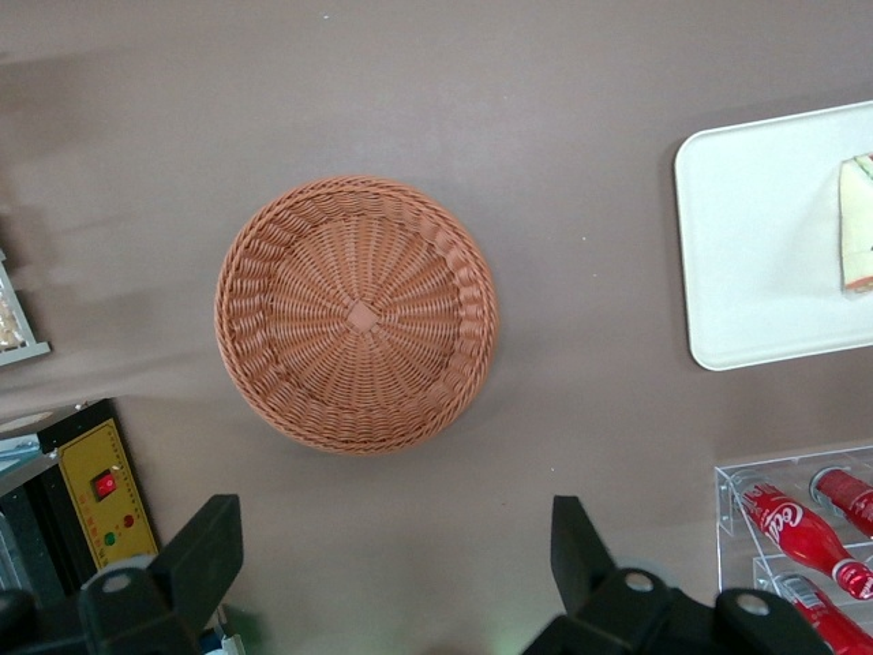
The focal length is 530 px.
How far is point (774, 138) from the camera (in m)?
0.565
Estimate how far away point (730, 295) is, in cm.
59.8
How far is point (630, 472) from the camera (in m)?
0.642
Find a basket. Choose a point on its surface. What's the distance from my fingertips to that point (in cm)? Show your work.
Where the fingertips would meet: pixel (400, 504), depth: about 16.3 cm
Basket: pixel (356, 303), depth: about 58.6 cm
Forward = object depth - fingertip depth = 58.6 - 16.3 = 42.3 cm
Right of the fingertips: about -8.0 cm
Down from the fingertips: about -8.7 cm
Total distance = sqrt(forward^2 + right^2 + down^2) = sqrt(42.3^2 + (-8.0)^2 + (-8.7)^2) = 43.9 cm
